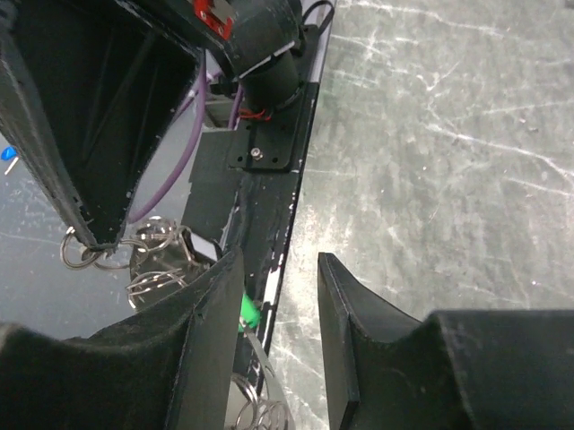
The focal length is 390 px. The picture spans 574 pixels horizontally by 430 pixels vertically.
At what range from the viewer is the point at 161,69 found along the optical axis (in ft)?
0.451

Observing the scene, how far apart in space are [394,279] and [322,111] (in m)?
0.198

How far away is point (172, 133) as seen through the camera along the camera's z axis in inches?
18.38

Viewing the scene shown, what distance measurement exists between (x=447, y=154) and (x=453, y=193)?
4.2 centimetres

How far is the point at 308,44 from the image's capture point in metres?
0.459

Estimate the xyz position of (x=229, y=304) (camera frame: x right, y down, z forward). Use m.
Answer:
(-0.017, 0.026, 0.115)

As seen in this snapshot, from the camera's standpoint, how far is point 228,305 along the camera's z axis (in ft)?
0.369

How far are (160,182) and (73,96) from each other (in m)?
0.334

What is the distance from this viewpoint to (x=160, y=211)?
0.424 metres

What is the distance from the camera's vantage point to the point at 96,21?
0.115 meters

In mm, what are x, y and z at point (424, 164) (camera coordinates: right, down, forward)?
(129, -48, 362)

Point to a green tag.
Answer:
(247, 312)

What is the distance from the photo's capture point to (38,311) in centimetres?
42.1

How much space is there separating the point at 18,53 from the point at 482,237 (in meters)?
0.327

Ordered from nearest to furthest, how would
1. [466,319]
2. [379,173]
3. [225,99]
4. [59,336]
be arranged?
[466,319]
[379,173]
[59,336]
[225,99]

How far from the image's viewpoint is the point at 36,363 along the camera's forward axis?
36mm

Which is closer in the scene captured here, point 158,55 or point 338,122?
point 158,55

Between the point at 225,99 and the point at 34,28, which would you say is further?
the point at 225,99
